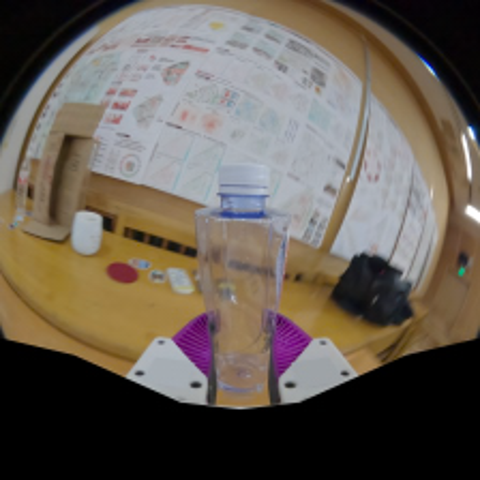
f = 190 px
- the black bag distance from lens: 606 mm
